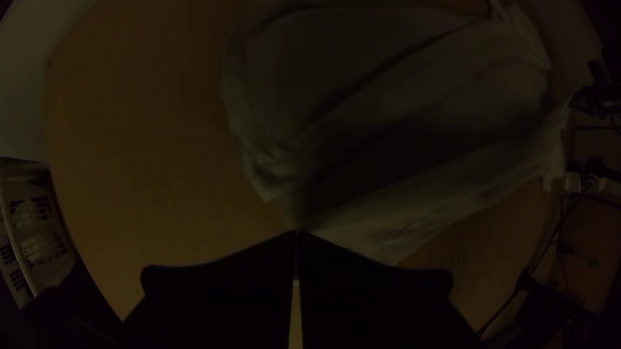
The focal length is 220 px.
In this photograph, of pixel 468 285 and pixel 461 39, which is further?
pixel 468 285

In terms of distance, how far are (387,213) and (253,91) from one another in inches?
5.31

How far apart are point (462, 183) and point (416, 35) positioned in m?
0.14

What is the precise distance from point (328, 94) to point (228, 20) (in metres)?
0.12

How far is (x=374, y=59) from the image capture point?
0.15 meters

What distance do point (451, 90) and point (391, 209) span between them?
0.400ft

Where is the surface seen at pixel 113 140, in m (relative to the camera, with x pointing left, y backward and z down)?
(0.183, -0.166, -0.037)

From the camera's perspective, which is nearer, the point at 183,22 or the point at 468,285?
the point at 183,22

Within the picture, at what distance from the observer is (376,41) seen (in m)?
0.15

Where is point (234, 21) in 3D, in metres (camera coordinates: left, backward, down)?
(0.057, -0.165, -0.145)

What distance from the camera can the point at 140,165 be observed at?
0.17 m

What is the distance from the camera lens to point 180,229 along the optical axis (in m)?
0.18

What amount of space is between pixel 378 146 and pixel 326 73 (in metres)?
0.07

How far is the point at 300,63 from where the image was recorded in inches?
5.91

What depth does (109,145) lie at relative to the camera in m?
0.17

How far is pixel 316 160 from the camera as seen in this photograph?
158 millimetres

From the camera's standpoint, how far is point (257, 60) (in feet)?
0.49

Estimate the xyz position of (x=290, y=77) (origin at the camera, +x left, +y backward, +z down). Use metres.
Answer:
(0.004, -0.151, -0.072)

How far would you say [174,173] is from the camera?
17.4cm

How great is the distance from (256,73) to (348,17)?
90 millimetres

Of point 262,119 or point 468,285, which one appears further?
point 468,285
